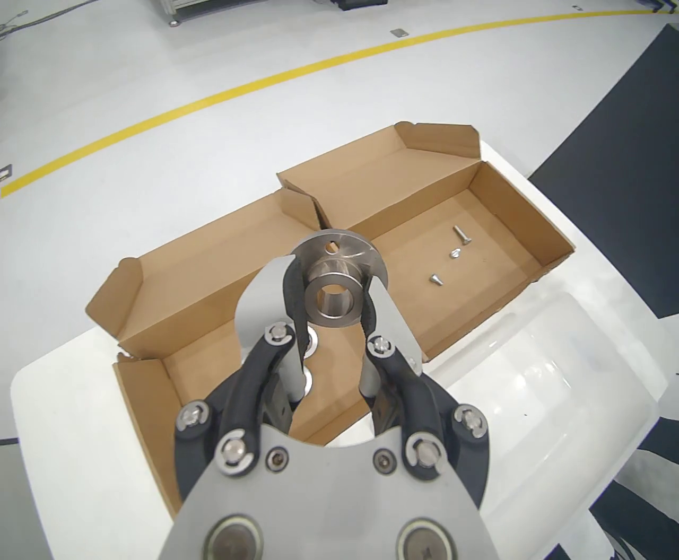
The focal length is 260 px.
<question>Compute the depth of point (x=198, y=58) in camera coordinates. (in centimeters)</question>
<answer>175.2 centimeters</answer>
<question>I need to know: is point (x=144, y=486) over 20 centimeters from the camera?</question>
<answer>yes</answer>
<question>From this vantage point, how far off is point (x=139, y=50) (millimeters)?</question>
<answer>1784 millimeters</answer>
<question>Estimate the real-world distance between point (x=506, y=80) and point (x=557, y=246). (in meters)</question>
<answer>2.389 meters</answer>
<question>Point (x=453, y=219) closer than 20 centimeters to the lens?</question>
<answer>no</answer>
